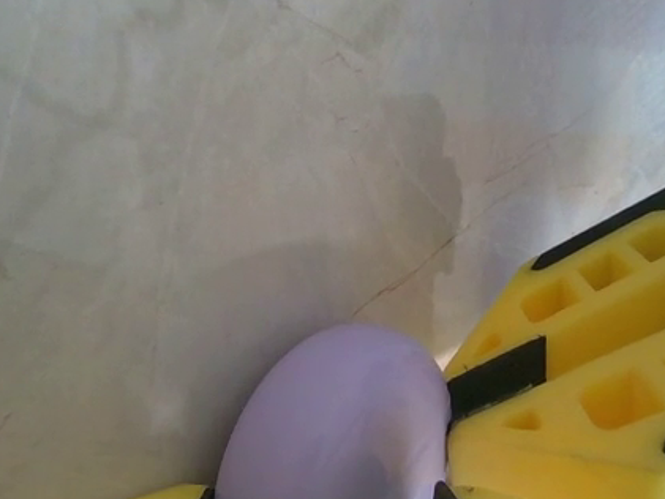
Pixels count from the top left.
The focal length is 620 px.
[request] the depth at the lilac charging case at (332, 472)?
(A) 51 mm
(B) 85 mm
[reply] (B)
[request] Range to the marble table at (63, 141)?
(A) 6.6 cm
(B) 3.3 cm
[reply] (A)
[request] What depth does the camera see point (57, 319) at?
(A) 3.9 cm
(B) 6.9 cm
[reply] (B)
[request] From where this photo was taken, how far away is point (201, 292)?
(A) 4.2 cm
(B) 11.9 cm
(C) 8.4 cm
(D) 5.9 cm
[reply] (C)
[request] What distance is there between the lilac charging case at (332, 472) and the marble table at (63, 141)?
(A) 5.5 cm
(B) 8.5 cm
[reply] (A)
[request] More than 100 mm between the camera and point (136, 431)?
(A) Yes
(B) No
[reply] (B)
